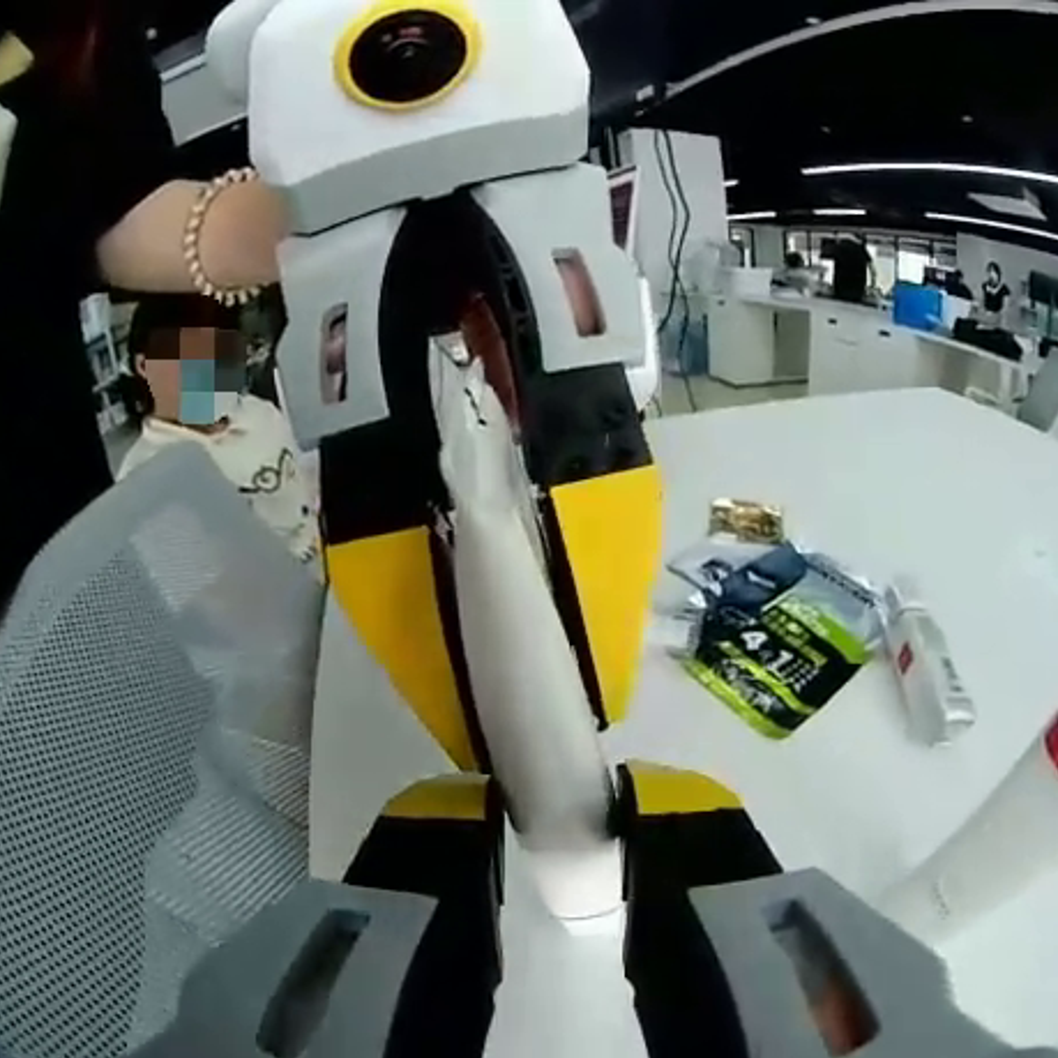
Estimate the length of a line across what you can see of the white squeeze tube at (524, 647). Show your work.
Actual size ≈ 1.8 cm
Endpoints: (467, 664), (564, 636)
Size in pixels = √((564 - 467)² + (664 - 636)²) = 101 px
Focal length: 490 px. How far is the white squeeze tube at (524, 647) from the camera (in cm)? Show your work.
Depth = focal length · actual size / size in pixels = 490 · 1.8 / 101 = 8.7 cm
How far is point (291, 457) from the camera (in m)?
0.74
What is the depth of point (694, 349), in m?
3.73
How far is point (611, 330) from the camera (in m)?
0.09
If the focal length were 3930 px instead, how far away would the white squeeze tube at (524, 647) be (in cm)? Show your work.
Depth = focal length · actual size / size in pixels = 3930 · 1.8 / 101 = 70.0 cm
